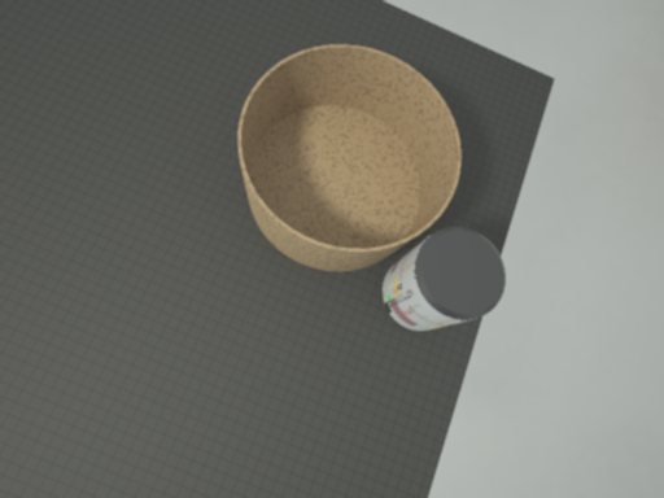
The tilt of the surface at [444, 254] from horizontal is 0 degrees.
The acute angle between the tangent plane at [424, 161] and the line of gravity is 3 degrees.
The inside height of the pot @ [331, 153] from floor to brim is 0.09 meters.
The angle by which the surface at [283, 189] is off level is 0 degrees.
